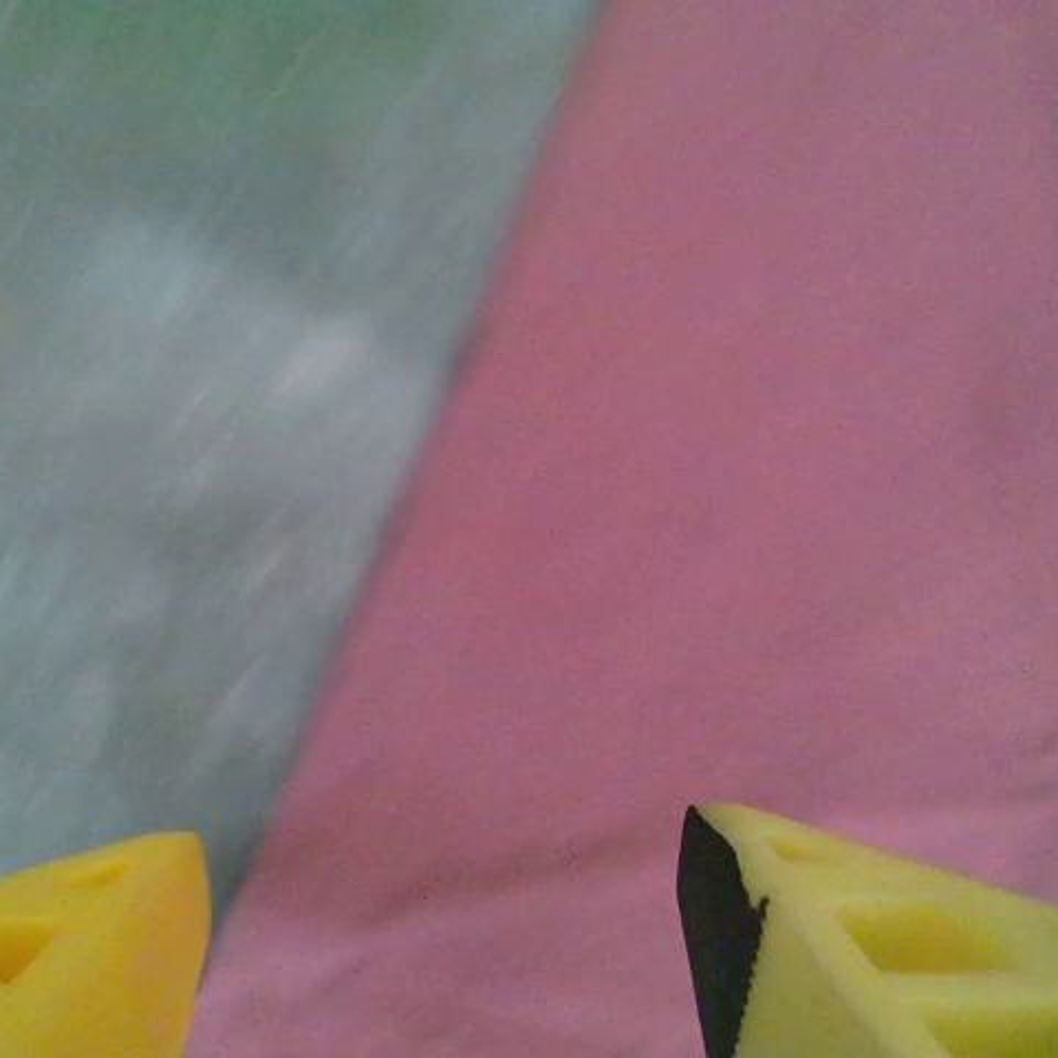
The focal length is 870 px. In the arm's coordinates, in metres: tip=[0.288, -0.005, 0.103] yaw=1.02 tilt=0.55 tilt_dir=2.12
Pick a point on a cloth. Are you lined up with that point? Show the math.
Cloth: at (772, 527)
Where the gripper would land: (329, 712)
Error right in the image ≈ 0.104 m
Error up in the image ≈ 0.038 m
Image right, in the arm's axes = (cos(yaw), sin(yaw)) = (cos(1.02), sin(1.02)) = (0.523, 0.852)
Image up, in the arm's axes = (-sin(yaw), cos(yaw)) = (-0.852, 0.523)
Move = error right × image right + error up × image up = 0.104 × (0.523, 0.852) + 0.038 × (-0.852, 0.523) = (0.022, 0.108) m
New position = tip + move = (0.288, -0.005) + (0.022, 0.108) = (0.310, 0.103) m
Length of the move = √(0.022² + 0.108²) = 0.110 m
Lined up (within 0.02 m)? 0.110 ≥ 0.02, so no
